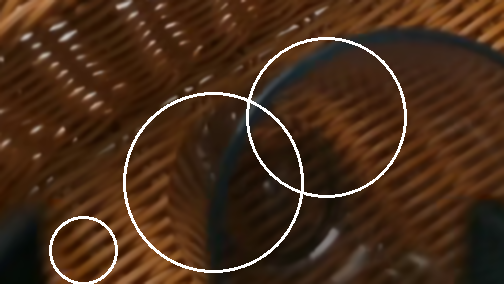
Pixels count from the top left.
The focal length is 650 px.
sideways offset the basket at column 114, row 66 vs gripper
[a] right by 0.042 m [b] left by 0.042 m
[b] left by 0.042 m
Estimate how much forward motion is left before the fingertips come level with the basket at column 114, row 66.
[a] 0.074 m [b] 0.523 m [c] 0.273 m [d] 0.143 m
[a] 0.074 m
